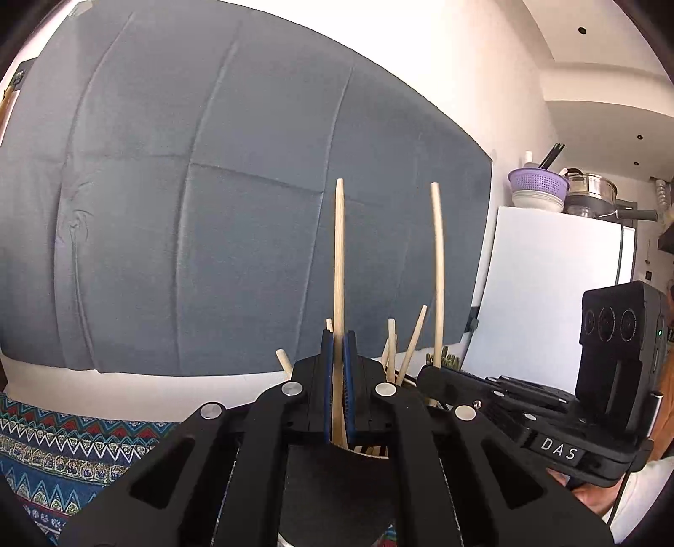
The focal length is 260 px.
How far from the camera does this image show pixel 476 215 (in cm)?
66.9

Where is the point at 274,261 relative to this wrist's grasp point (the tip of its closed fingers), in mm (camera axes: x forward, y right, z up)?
(240, -88, 54)

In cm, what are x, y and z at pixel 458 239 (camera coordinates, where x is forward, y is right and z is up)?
(63.2, 32.7, 9.3)

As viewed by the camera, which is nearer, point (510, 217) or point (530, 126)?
point (510, 217)

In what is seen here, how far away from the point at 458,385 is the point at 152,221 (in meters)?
0.35

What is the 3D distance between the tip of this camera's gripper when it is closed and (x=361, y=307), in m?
0.36

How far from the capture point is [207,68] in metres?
0.24

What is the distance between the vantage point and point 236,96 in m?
0.28

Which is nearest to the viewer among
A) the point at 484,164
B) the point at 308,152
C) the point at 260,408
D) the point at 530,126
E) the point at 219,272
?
the point at 260,408

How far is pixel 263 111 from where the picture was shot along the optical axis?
1.011 feet

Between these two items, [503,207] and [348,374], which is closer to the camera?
[348,374]

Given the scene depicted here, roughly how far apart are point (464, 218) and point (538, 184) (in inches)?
12.54

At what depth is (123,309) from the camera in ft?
0.85

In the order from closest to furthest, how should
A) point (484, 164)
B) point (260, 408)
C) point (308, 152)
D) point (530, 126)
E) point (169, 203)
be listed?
1. point (260, 408)
2. point (169, 203)
3. point (308, 152)
4. point (484, 164)
5. point (530, 126)

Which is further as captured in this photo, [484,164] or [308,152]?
[484,164]

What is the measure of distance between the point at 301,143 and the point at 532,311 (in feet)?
2.56

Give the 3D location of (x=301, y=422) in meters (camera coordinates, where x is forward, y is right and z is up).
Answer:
(0.068, -0.010, -0.044)

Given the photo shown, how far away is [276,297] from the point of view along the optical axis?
1.261 feet

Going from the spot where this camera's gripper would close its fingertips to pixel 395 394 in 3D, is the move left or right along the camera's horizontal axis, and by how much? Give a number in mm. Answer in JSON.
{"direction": "right", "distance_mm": 19}

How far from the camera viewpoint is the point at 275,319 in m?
0.39

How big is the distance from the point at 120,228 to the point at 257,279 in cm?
21.0

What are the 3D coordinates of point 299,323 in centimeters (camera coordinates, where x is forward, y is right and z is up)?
(41.7, -5.9, -8.0)

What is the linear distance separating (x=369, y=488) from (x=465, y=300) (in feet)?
2.42

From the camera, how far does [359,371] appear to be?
8.9 centimetres

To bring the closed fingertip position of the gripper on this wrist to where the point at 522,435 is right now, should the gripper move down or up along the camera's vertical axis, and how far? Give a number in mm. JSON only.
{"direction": "down", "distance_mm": 38}

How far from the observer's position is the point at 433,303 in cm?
62.0

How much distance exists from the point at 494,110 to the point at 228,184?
36.08 inches
